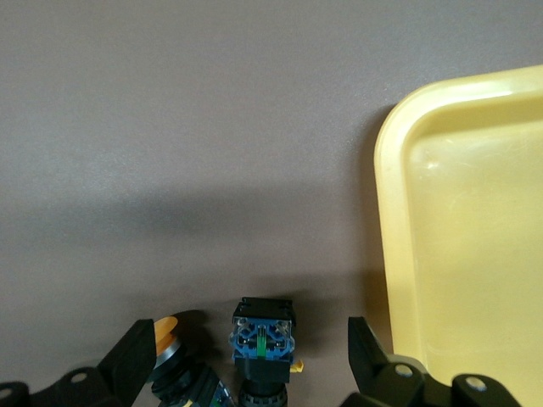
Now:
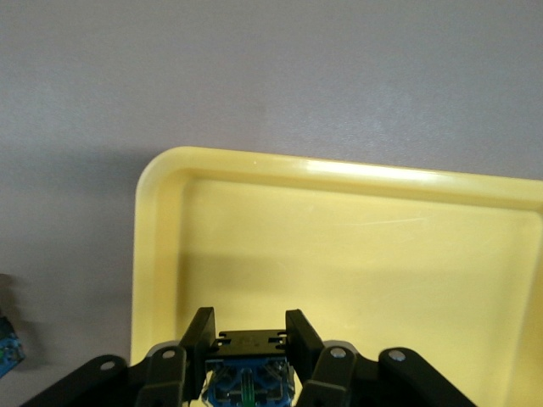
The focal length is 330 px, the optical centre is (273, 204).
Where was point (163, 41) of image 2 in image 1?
out of view
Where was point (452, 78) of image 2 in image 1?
out of view
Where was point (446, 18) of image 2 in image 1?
out of view
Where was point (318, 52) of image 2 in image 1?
out of view
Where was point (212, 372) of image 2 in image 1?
moved
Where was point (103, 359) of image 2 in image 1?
on the gripper
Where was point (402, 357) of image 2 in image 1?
on the gripper
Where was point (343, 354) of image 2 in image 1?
on the gripper
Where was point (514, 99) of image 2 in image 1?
out of view
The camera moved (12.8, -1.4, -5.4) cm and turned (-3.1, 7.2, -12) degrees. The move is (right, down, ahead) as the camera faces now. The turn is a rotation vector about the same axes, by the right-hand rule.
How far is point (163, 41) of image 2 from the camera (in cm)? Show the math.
Match in image 1: out of view, so can't triangulate
Depth ~ 23.4 cm
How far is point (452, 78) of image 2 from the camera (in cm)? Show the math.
Match in image 1: out of view, so can't triangulate
Depth ~ 23.9 cm
